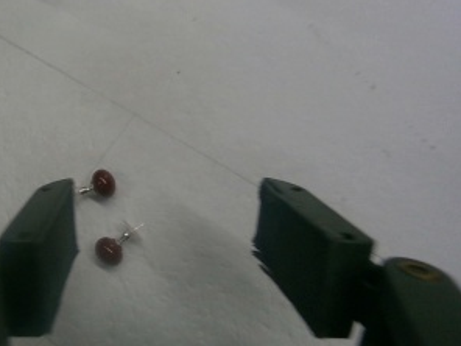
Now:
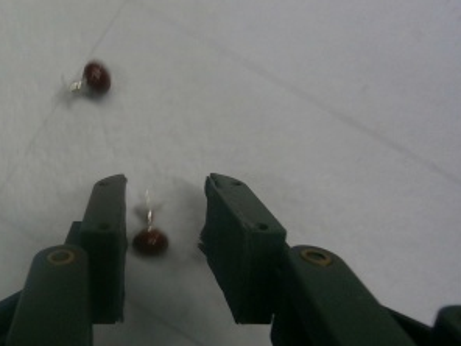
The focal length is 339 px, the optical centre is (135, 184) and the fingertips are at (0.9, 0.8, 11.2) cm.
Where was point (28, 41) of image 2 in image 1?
[47, 147]
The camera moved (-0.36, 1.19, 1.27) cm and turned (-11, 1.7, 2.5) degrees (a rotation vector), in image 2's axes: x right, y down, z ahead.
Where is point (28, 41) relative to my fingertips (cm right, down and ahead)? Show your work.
In image 1: (47, 147)
Lens distortion: small
Corrected for the turn = (47, 147) rotated by (11, -1.7, -2.5) degrees = (29, 83)
Shift in y = 83 - 41 = 42 px
Pixels from centre = 83 - 184 = -101 px
Depth = (focal length * move down - pixels from centre * move ahead) / shift = (339 * 1.19 - (-101) * 1.27) / 42 = (403.41 - (-128.27)) / 42 = 531.68 / 42 = 12.7 cm
Right of the camera = (x - centre x) * depth / focal length = (28 - 135) * 12.7 / 339 = -4.0 cm
Down from the camera = (y - centre y) * depth / focal length = (41 - 184) * 12.7 / 339 = -5.4 cm
Offset = (right, down, depth) - fingertips = (-4.0, -5.4, 12.7) - (0.9, 0.8, 11.2) = (-4.9, -6.2, 1.5) cm
If I closed now, would that point be between the fingertips? no
